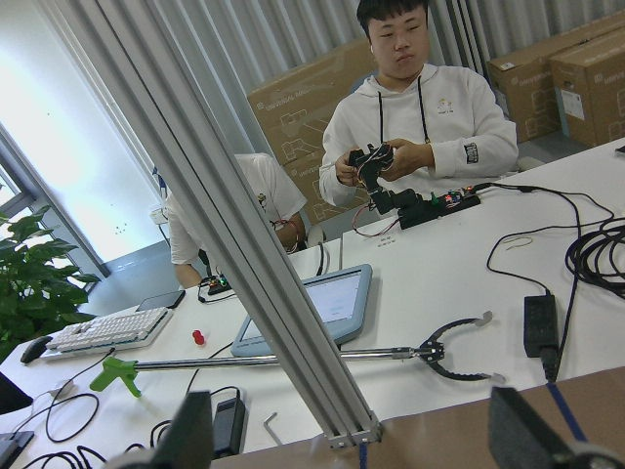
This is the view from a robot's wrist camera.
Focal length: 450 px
- I'd like the distance from the camera to the surface at (607, 447). (Unit: centimetres)
- 45.0cm
- Locate the aluminium post and estimate the distance from the camera (centimetres).
- (244, 244), 43.5cm
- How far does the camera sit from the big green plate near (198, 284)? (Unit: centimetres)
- I'd need a view that shows the big green plate, and this one doesn't.
